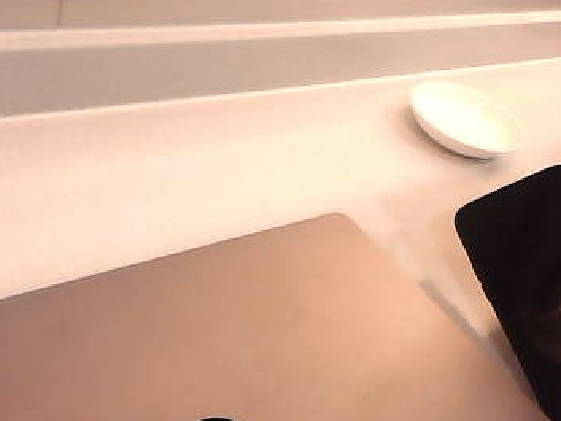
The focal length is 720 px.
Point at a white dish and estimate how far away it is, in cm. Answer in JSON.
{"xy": [464, 119], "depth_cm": 63.5}
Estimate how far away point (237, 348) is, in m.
0.34
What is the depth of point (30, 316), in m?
0.32
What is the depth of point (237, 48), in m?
0.54
